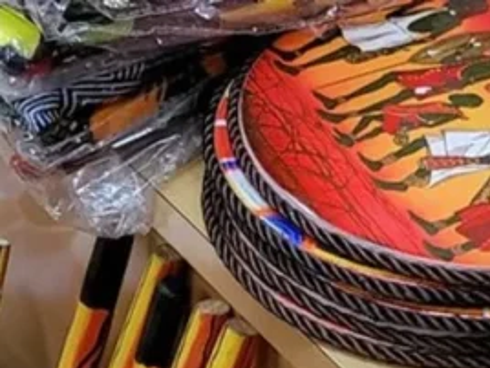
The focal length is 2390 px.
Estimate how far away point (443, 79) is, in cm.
120.9
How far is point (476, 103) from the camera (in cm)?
119.1
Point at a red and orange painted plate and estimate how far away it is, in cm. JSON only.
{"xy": [333, 262], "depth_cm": 110.5}
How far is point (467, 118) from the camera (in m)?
1.18
